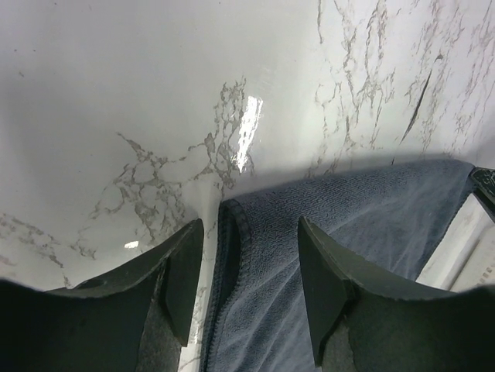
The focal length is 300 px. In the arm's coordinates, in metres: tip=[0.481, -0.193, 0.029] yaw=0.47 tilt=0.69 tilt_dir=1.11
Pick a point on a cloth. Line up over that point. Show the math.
Cloth: at (389, 213)
Spot straight below the gripper: (248, 225)
Gap right in the picture ≈ 0.134 m
Gap up in the picture ≈ -0.045 m (as if seen from straight overhead; perspective puts the point's pixel above the landing spot)
Picture right, in the arm's axes = (cos(yaw), sin(yaw)) = (cos(0.47), sin(0.47)) = (0.892, 0.453)
Picture up, in the arm's axes = (-sin(yaw), cos(yaw)) = (-0.453, 0.892)
Move = gap right * picture right + gap up * picture up = 0.134 * (0.892, 0.453) + (-0.045) * (-0.453, 0.892) = (0.140, 0.021) m
New position = tip + move = (0.481, -0.193) + (0.140, 0.021) = (0.621, -0.172) m
Distance to move = sqrt(0.140^2 + 0.021^2) = 0.142 m
Already lined up (within 0.02 m)? 0.142 >= 0.02, so no
